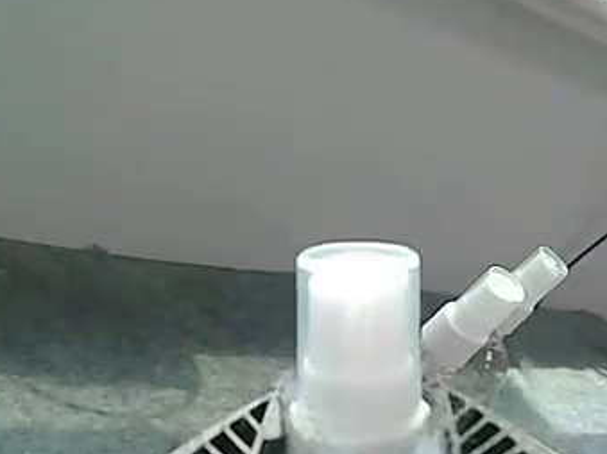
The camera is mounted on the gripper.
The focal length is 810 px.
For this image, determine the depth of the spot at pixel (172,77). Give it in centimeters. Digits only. 51.2
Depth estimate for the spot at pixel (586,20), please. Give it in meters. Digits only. 0.584
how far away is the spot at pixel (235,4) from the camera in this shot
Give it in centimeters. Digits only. 50.3
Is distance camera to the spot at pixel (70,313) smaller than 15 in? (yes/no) no
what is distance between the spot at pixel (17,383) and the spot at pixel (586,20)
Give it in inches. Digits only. 17.7
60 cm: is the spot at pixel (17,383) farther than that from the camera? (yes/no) no
